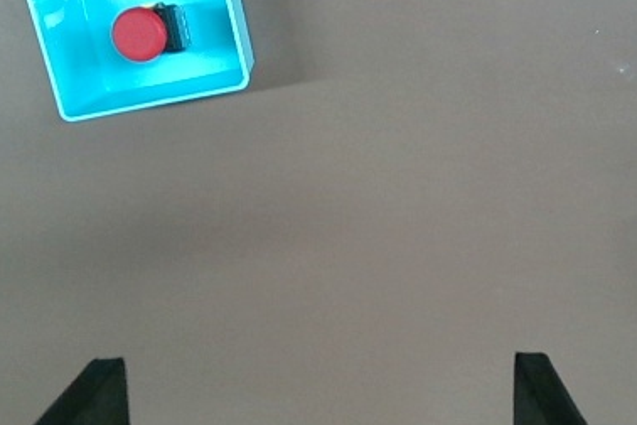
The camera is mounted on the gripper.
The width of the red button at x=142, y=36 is 3.9cm.
